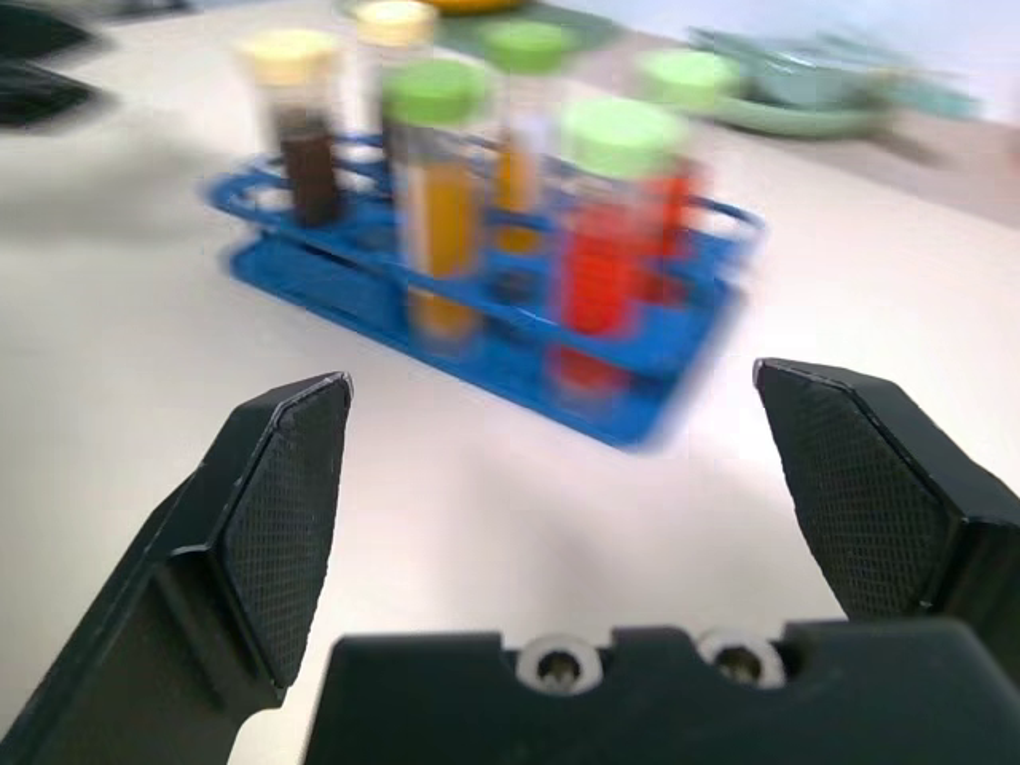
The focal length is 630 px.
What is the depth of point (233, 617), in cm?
6.4
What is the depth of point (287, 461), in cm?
7.7
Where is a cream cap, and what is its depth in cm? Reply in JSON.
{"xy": [281, 56], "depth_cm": 24.9}
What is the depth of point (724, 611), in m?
0.19
